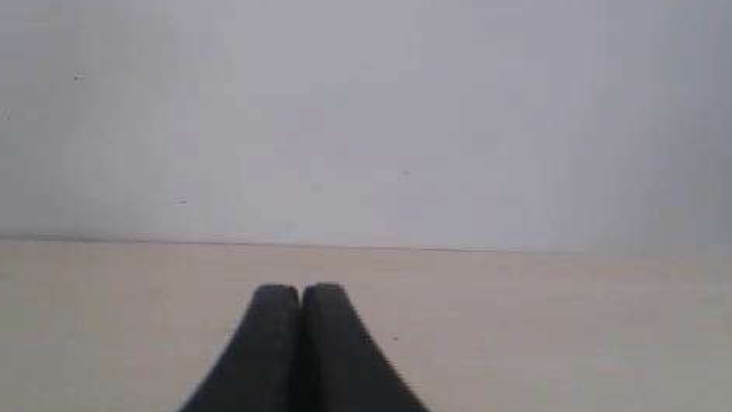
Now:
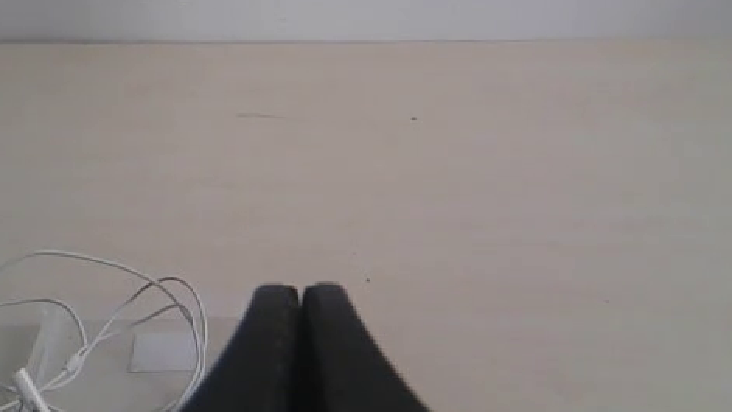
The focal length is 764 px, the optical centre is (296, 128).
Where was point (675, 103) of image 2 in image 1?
[643, 329]
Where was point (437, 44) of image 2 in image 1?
[420, 251]
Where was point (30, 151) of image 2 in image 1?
[28, 366]
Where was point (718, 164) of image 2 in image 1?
[684, 402]
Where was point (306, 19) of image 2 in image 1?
[298, 223]
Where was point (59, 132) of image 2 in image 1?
[58, 344]
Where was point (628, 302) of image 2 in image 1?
out of view
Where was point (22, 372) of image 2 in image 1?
out of view
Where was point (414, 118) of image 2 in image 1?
[397, 337]
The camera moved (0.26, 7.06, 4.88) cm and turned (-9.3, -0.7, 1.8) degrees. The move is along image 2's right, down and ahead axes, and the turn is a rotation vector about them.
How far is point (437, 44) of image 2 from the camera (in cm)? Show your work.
Match in image 1: (420, 251)
Lens distortion: small
With the camera's turn undone = (420, 251) rotated by (9.3, 0.7, -1.8) degrees = (430, 122)
Shift in y = 122 - 44 = 78 px
Pixels from centre = 122 - 128 = -6 px
Depth = (focal length * move down - pixels from centre * move ahead) / shift = (764 * 7.06 - (-6) * 4.88) / 78 = (5393.84 - (-29.28)) / 78 = 5423.12 / 78 = 69.5 cm
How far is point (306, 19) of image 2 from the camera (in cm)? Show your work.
Match in image 1: (298, 223)
Lens distortion: small
With the camera's turn undone = (298, 223) rotated by (9.3, 0.7, -1.8) degrees = (308, 98)
Shift in y = 98 - 19 = 79 px
Pixels from centre = 98 - 128 = -30 px
Depth = (focal length * move down - pixels from centre * move ahead) / shift = (764 * 7.06 - (-30) * 4.88) / 79 = (5393.84 - (-146.4)) / 79 = 5540.24 / 79 = 70.1 cm
